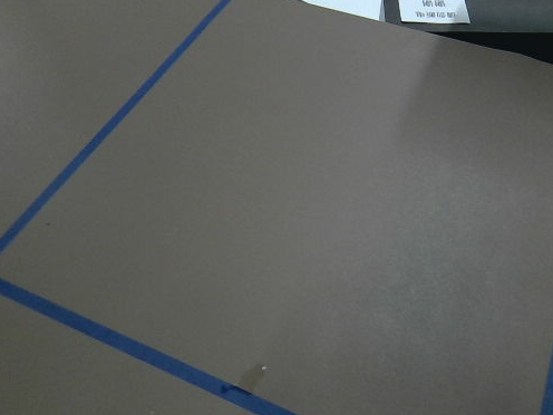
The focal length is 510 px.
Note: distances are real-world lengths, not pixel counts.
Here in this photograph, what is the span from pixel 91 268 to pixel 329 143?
0.213 meters

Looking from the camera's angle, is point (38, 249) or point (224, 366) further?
point (38, 249)

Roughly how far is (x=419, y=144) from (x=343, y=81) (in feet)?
0.327

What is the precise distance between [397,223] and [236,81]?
0.210 meters

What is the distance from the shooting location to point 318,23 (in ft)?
1.750

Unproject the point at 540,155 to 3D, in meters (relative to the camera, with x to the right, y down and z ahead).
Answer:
(0.222, -0.044, 0.420)

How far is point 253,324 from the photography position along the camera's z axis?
35.1cm

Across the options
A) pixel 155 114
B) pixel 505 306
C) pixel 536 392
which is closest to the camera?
pixel 536 392

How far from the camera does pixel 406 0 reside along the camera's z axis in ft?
1.991

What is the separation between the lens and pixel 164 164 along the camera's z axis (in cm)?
43.6

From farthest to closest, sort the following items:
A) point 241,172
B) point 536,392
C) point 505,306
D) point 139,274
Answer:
point 241,172, point 139,274, point 505,306, point 536,392

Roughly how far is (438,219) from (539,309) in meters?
0.095

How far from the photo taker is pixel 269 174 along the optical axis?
424mm

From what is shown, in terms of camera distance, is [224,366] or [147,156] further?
[147,156]

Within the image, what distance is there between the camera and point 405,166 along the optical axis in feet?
1.382

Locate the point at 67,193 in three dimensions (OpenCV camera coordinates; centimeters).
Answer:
(-16.8, -1.1, 42.4)

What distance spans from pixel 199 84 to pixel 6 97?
17.8 centimetres

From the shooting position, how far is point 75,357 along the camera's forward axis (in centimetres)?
34.6

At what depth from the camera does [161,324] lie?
0.355 meters

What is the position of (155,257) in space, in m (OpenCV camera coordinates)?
(-0.089, 0.037, 0.386)

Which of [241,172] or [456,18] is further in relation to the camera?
[456,18]

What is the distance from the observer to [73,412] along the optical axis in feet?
1.070

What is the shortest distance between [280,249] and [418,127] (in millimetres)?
170
